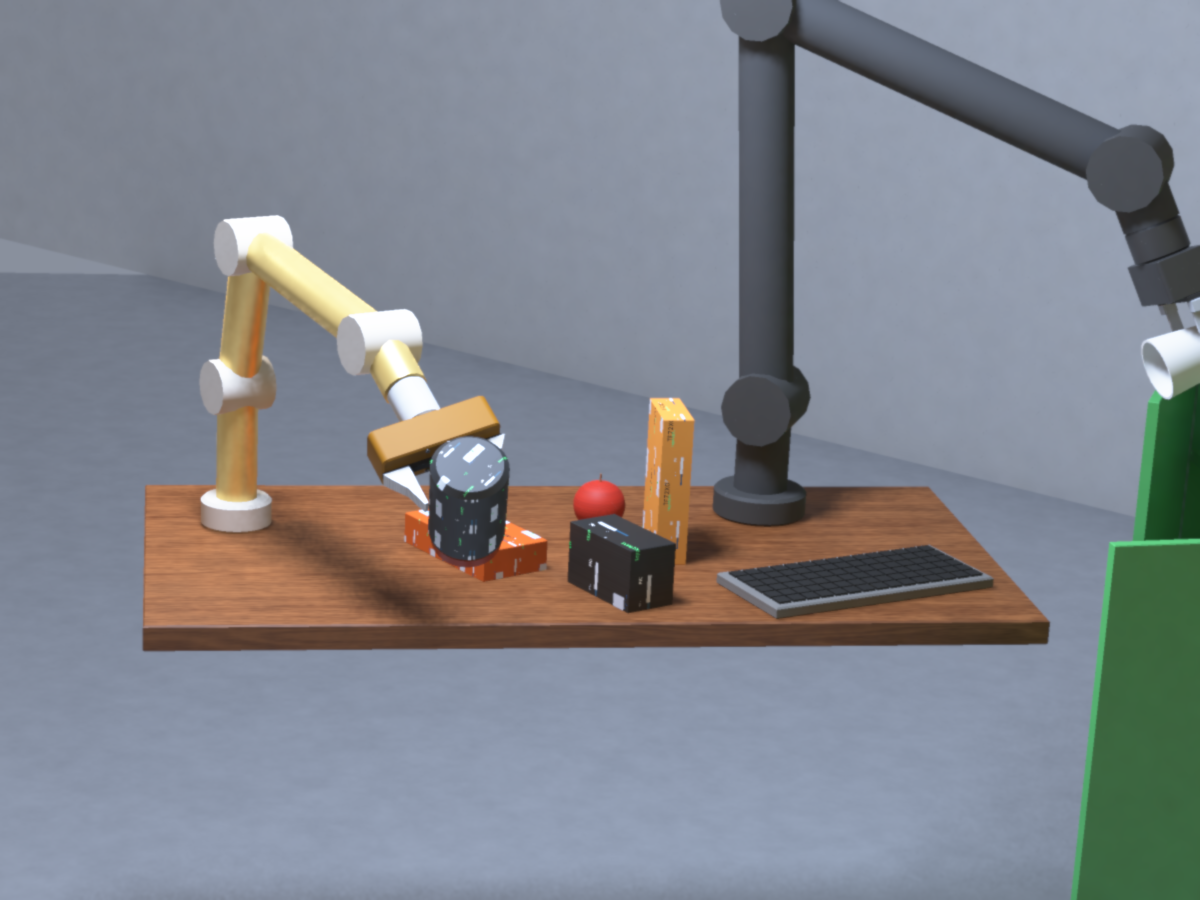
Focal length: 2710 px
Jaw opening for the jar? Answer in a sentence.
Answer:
The true width of the jar is 0.08 m.
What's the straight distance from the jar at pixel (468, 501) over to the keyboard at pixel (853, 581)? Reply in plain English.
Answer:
Straight-line distance, the jar at pixel (468, 501) to the keyboard at pixel (853, 581): 0.59 m.
